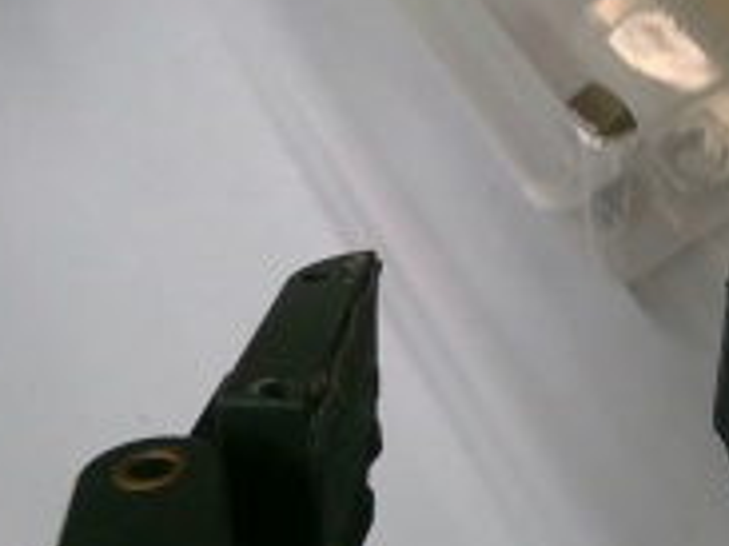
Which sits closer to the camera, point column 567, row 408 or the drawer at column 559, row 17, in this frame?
Closer: point column 567, row 408
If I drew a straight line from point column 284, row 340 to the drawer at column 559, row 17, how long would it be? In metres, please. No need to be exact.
Somewhere around 0.23 m.
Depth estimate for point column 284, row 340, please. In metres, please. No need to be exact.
Its depth is about 0.08 m.
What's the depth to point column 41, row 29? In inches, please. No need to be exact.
The camera is 13 in from point column 41, row 29.
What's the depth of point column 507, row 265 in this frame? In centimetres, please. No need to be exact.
The depth is 26 cm.
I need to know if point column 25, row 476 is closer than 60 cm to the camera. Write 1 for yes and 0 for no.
1
